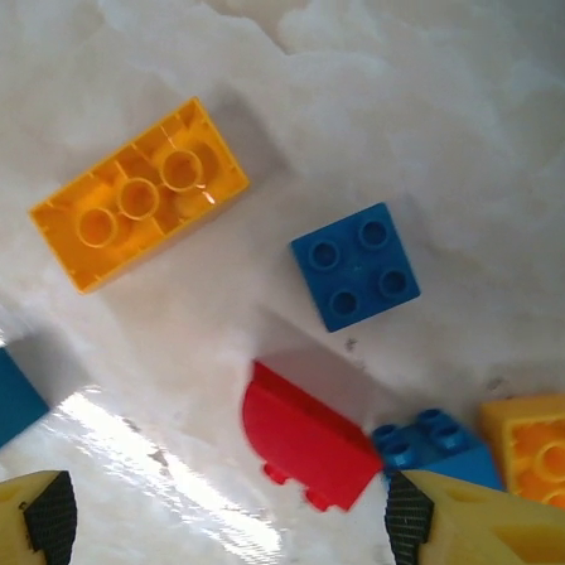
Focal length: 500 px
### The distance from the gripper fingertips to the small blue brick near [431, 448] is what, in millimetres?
approximately 88mm

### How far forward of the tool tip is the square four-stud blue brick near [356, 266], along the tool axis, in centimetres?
approximately 7.5cm

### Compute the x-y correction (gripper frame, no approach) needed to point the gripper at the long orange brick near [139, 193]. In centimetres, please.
left by 2.9cm and up by 3.7cm

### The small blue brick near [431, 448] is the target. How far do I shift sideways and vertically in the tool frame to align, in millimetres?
right by 63mm and down by 34mm

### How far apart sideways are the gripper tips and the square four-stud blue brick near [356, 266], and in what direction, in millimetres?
right by 39mm

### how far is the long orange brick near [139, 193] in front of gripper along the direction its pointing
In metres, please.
approximately 0.088m

